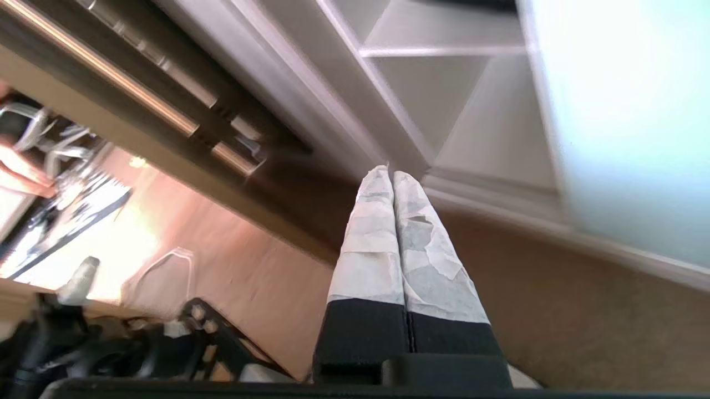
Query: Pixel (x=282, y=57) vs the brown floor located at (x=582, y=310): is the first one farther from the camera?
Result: no
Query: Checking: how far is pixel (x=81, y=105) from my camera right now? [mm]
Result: 567 millimetres
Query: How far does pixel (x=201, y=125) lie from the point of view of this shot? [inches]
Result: 56.5 inches
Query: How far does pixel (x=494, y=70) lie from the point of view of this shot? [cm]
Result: 106.5 centimetres
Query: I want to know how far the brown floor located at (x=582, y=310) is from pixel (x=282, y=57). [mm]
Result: 813 millimetres
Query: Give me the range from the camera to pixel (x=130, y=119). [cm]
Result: 65.1 centimetres
